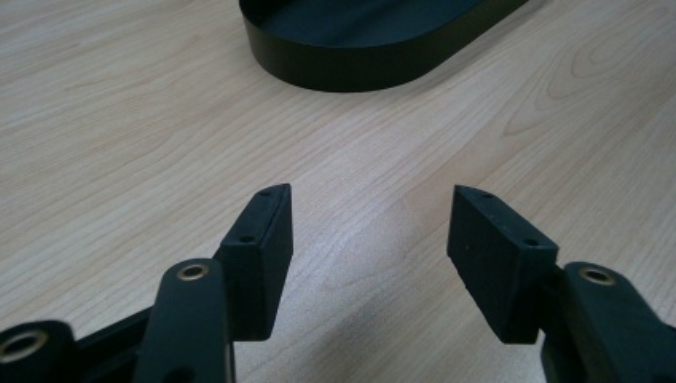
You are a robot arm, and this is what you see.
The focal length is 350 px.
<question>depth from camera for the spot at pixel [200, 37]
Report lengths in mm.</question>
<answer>The spot at pixel [200, 37] sits about 264 mm away.</answer>
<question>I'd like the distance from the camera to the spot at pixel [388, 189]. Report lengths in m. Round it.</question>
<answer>Roughly 0.17 m from the viewpoint.</answer>
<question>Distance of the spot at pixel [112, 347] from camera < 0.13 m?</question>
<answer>yes</answer>
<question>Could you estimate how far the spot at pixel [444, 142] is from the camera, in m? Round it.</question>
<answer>0.19 m or so.</answer>
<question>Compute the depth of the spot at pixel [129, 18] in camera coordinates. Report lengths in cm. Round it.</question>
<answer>The camera is 29 cm from the spot at pixel [129, 18].</answer>
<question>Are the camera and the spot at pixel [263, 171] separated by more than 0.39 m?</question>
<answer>no</answer>
